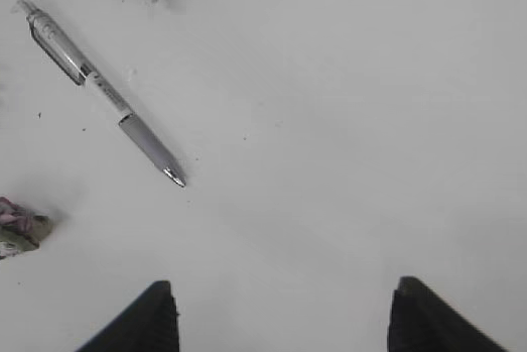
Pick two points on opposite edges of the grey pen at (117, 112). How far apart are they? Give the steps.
Physical span ≈ 15.1 cm
Edge pixels: (18, 1), (183, 186)
Span in the image = √((183 − 18)² + (186 − 1)²) = 248 px
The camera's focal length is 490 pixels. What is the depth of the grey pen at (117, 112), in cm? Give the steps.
Distance = focal length × physical span / span in the image = 490 × 15.1 / 248 = 29.8 cm
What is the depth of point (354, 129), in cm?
31.5
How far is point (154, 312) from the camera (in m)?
0.101
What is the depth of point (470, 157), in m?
0.315
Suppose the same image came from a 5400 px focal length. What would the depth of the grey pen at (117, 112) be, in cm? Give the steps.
Distance = focal length × physical span / span in the image = 5400 × 15.1 / 248 = 328.8 cm
